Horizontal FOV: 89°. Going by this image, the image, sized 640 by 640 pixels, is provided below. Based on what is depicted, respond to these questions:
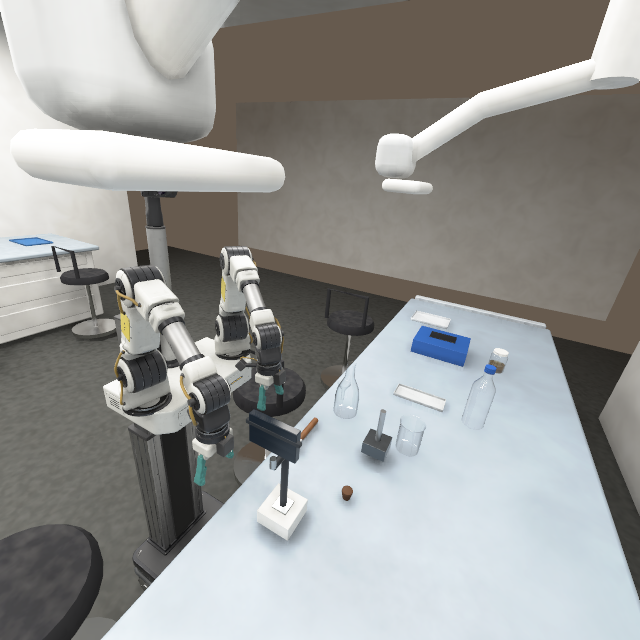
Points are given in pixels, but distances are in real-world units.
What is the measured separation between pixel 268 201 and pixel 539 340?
6869mm

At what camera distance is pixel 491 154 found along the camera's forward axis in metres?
5.504

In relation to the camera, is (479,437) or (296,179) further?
(296,179)

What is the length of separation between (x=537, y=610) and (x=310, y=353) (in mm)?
2933

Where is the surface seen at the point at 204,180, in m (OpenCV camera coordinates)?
(-0.161, -0.194, 0.451)

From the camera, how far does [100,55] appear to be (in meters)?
0.394

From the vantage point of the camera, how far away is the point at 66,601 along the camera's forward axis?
0.878 metres

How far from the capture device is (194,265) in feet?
21.552

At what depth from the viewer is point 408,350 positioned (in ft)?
6.833

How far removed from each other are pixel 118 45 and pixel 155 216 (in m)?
0.564

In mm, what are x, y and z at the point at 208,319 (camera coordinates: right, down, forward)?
(-1468, -7, 4268)

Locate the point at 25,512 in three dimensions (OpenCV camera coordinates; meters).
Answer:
(-1.623, 1.061, 1.786)

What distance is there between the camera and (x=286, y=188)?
24.671 ft

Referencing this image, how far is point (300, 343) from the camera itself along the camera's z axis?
3862mm

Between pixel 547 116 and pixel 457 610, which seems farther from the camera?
pixel 547 116

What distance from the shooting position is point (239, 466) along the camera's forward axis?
206.9 cm

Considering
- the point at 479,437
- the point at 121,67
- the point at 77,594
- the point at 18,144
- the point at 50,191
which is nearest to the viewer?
the point at 18,144

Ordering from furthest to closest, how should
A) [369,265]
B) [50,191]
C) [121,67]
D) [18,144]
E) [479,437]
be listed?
[369,265]
[50,191]
[479,437]
[121,67]
[18,144]

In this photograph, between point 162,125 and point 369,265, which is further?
point 369,265

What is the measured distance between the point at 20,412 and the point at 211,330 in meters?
1.877

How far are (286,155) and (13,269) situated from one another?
5664 mm

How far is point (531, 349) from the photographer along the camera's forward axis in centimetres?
224.6

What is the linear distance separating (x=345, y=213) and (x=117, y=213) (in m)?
4.260
